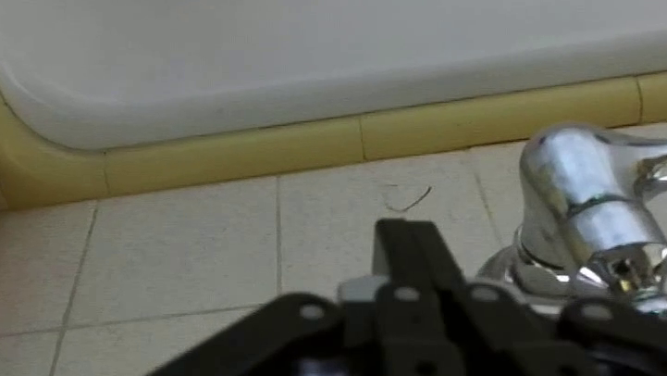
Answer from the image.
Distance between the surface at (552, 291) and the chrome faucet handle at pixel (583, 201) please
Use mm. about 54 mm
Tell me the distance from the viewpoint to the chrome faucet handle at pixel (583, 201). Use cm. about 21.5 cm
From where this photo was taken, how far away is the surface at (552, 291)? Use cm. about 25.6 cm
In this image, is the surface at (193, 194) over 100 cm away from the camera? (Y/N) N
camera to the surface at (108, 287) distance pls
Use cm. about 34.4 cm
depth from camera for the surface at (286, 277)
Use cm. about 33.7 cm
